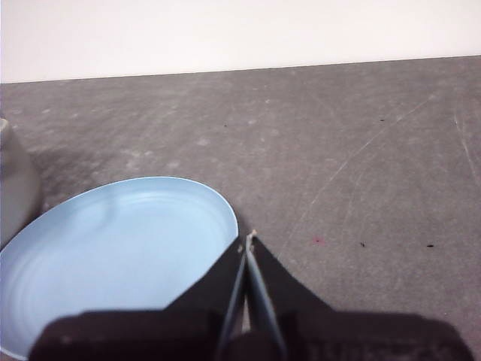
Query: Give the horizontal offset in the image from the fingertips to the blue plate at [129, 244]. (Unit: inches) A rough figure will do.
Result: Left: 4 in
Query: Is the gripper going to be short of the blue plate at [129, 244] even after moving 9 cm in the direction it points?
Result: Yes
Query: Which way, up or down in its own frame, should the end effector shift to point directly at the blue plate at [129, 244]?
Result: Down
